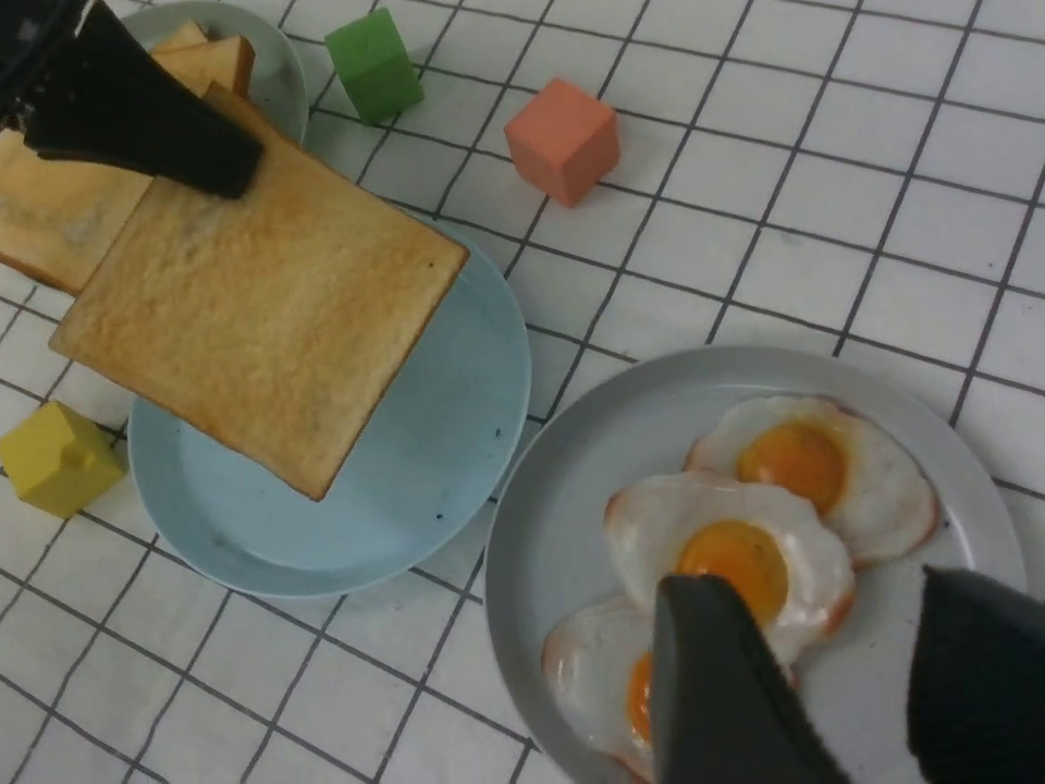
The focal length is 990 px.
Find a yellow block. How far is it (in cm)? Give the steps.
Position in the image: (57, 456)
Opposite edges: (16, 493), (102, 427)
Apparent span = √((102 - 16)² + (493 - 427)²) = 108 px
True span ≈ 5.1 cm
Distance from the camera = focal length · true span / apparent span = 990 · 5.1 / 108 = 46.8 cm
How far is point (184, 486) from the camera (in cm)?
45.6
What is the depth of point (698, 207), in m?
0.442
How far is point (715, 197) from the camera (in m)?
0.441
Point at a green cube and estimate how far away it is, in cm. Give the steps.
Position in the image: (373, 65)
Opposite edges: (342, 84), (407, 53)
Apparent span = √((407 - 342)² + (84 - 53)²) = 72 px
True span ≈ 3.5 cm
Distance from the camera = focal length · true span / apparent span = 990 · 3.5 / 72 = 48.1 cm
